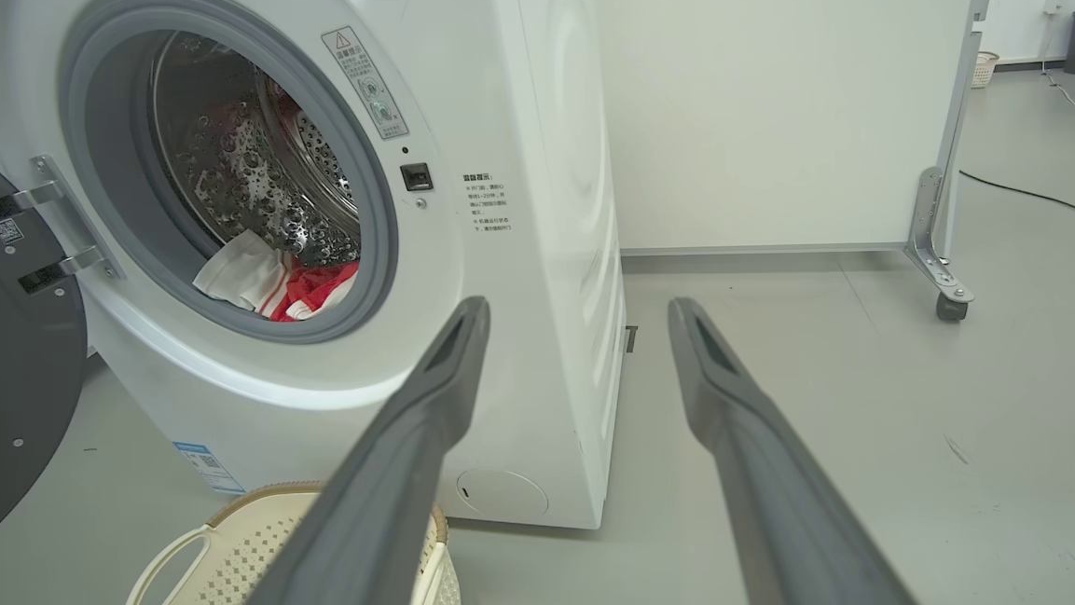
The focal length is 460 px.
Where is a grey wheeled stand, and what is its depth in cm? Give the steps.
Location: (956, 295)
Edges: (918, 185), (950, 321)
Apparent span = sqrt((950 - 918)**2 + (321 - 185)**2) = 140 px
Real span ~ 24.2 cm
Depth = focal length * real span / apparent span = 460 * 24.2 / 140 = 79.5 cm
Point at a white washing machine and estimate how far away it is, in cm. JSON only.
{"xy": [367, 62], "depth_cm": 30.0}
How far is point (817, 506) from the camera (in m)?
0.06
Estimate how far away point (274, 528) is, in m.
0.49
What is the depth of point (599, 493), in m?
0.51
